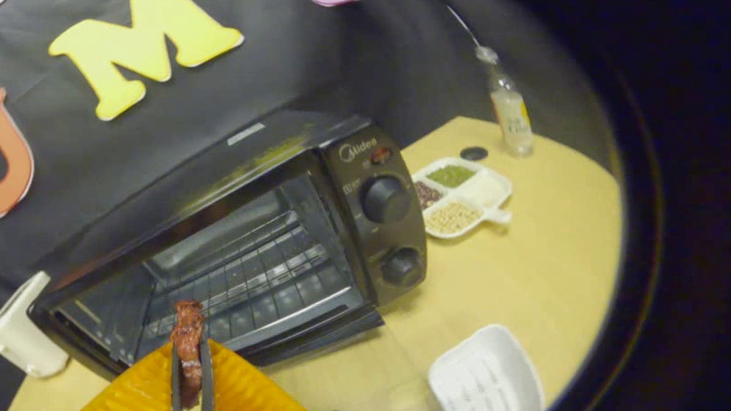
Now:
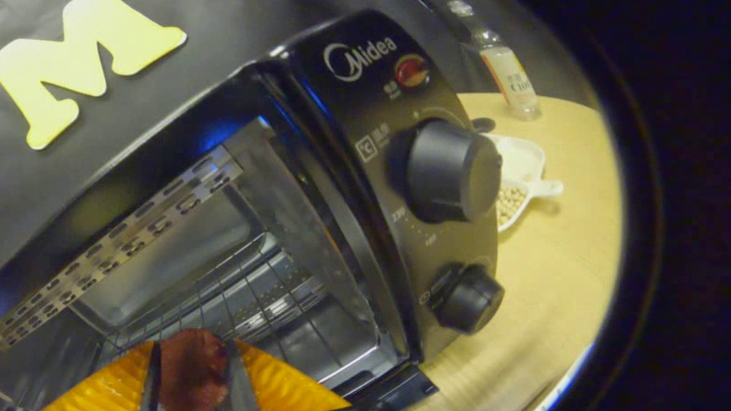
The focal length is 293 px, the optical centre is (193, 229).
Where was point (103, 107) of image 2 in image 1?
[167, 91]
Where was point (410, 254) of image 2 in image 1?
[363, 235]
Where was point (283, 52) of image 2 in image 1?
[323, 145]
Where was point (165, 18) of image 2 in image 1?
[225, 19]
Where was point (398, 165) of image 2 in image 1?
[363, 194]
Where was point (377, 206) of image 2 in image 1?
[351, 214]
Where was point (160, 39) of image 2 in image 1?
[221, 38]
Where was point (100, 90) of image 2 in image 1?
[165, 76]
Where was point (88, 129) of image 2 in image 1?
[152, 108]
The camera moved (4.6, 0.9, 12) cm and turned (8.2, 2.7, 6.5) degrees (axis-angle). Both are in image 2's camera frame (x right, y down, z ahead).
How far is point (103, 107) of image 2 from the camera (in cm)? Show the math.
Same point in image 1: (167, 91)
Lens distortion: too large to triangulate
Depth ~ 44.2 cm
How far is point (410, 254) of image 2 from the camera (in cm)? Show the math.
Same point in image 1: (363, 235)
Lens distortion: too large to triangulate
Depth ~ 8.0 cm
